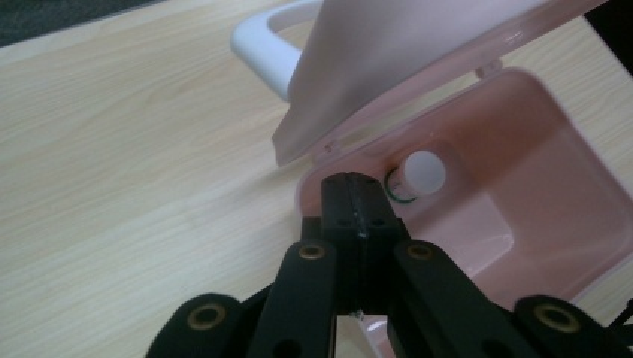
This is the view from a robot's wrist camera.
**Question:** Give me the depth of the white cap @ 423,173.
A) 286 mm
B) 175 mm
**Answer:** A)

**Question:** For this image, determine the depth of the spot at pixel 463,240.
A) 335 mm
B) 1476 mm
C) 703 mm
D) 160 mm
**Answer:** A)

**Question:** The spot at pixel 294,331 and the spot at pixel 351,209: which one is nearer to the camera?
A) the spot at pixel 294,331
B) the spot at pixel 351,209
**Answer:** A)

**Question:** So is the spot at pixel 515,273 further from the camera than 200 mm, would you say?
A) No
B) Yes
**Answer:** B)

